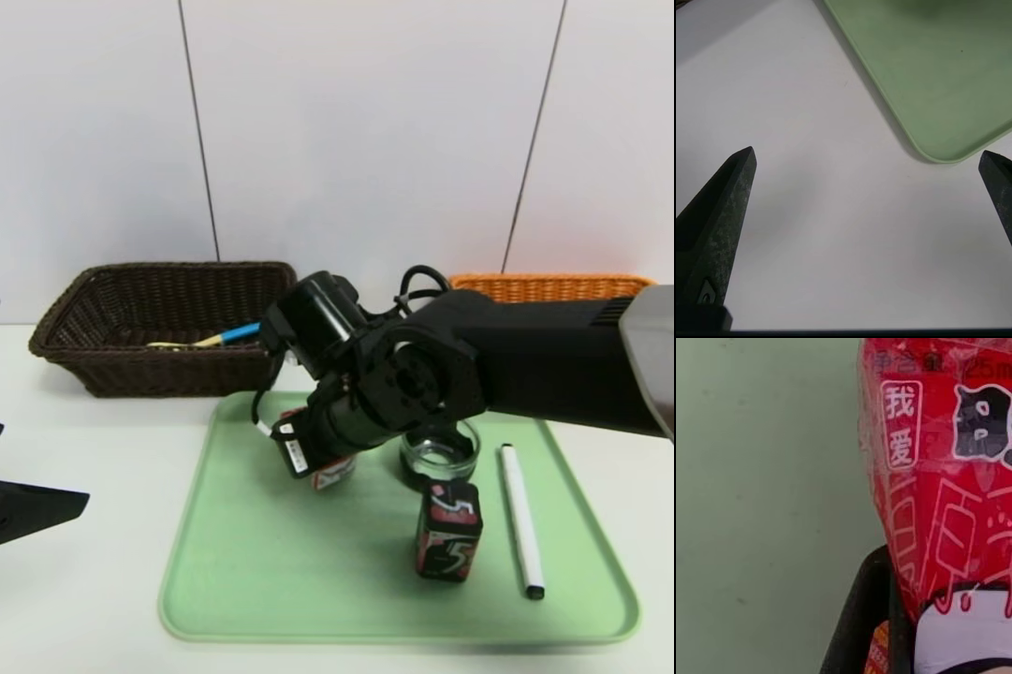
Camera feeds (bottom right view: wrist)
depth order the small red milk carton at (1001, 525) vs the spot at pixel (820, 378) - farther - The spot at pixel (820, 378)
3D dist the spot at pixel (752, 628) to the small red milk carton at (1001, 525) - 68 millimetres
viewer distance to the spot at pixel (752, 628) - 140 millimetres
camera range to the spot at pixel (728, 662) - 140 millimetres
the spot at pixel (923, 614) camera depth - 90 millimetres
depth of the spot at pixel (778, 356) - 140 millimetres
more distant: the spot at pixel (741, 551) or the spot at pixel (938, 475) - The spot at pixel (741, 551)
